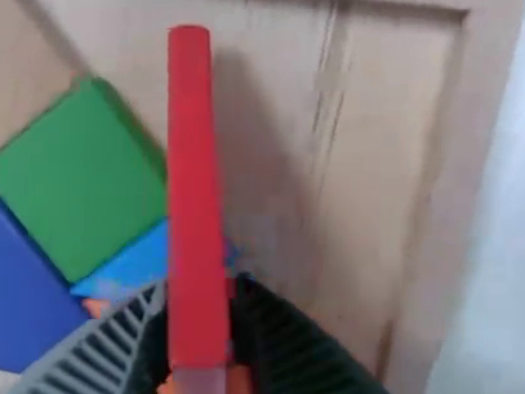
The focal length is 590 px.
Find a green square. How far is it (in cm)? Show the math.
Location: (80, 176)
Endpoints: (36, 118), (133, 238)
Size in pixels = sqrt((133 - 36)^2 + (238 - 118)^2) = 154 px
Actual size: about 3.6 cm
Distance = focal length * actual size / size in pixels = 590 * 3.6 / 154 = 13.8 cm
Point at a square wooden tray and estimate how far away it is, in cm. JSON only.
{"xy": [364, 56], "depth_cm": 12.6}
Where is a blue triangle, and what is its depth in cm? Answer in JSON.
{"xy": [26, 308], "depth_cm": 15.1}
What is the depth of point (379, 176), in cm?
13.2
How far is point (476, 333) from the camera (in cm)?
13.9
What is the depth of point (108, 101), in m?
0.13
